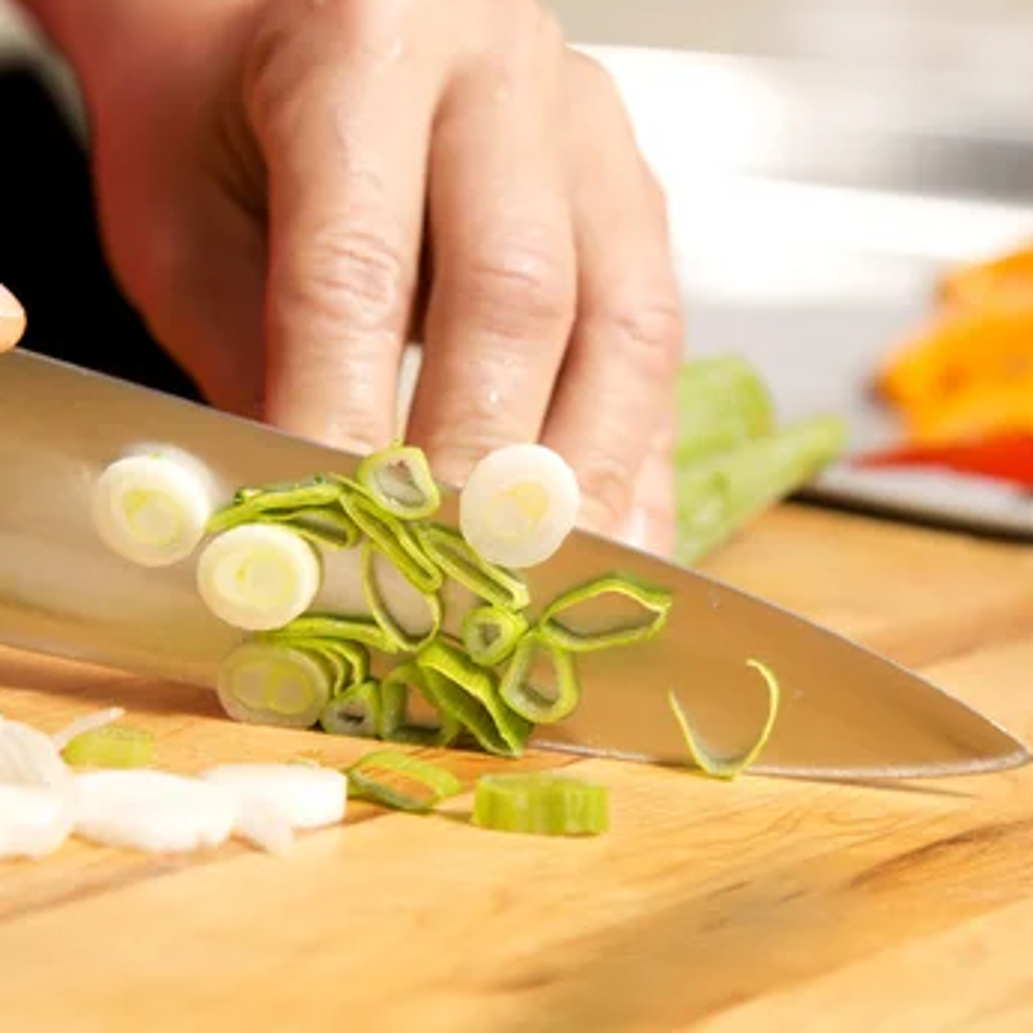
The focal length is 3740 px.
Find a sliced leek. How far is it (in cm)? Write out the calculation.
Position in the image: (541, 804)
Endpoints: (476, 801), (607, 813)
Span in pixels = sqrt((607 - 476)^2 + (813 - 801)^2) = 132 px
Real span ≈ 1.5 cm
Depth = focal length * real span / span in pixels = 3740 * 1.5 / 132 = 42.5 cm
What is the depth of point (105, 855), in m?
0.399
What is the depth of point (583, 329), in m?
0.483
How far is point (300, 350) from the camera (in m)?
0.453
